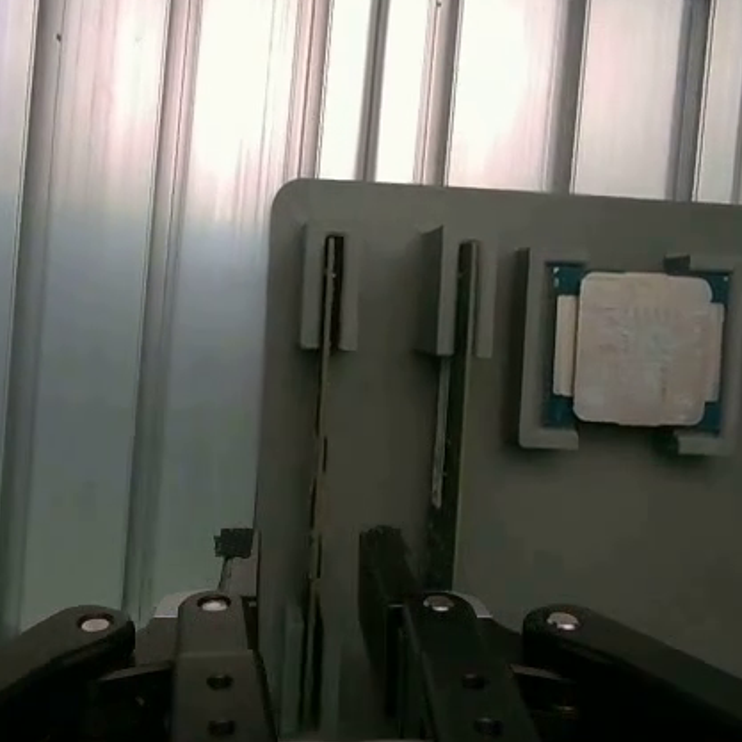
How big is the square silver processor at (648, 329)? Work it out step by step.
Real size ≈ 4.3 cm
Edges: (643, 426), (651, 275)
Size in pixels = √((651 - 643)² + (426 - 275)²) = 151 px
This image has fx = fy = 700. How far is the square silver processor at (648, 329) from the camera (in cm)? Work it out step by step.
Distance from the camera = focal length · real size / size in pixels = 700 · 4.3 / 151 = 19.9 cm
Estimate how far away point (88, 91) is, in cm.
21.3
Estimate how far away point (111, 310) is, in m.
0.213
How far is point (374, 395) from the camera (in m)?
0.207
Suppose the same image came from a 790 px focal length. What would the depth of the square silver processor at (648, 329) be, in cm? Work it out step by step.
Distance from the camera = focal length · real size / size in pixels = 790 · 4.3 / 151 = 22.5 cm
